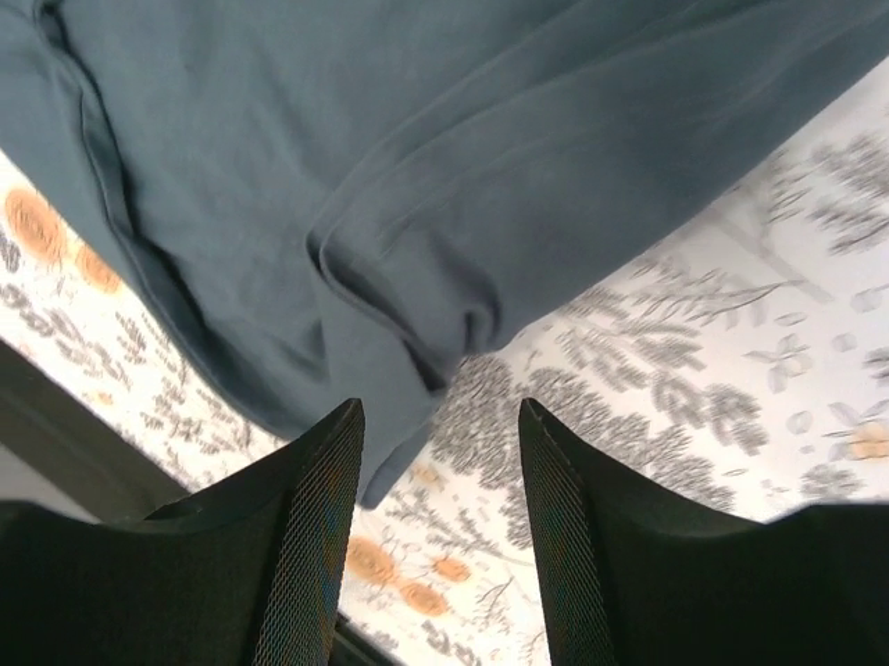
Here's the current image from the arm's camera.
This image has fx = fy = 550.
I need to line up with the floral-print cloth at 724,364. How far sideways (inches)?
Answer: 4.0 in to the right
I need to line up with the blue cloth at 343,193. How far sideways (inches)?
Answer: 1.5 in to the left
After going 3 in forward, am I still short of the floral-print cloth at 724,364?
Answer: No
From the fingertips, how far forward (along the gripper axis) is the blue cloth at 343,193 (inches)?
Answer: ~3.8 in
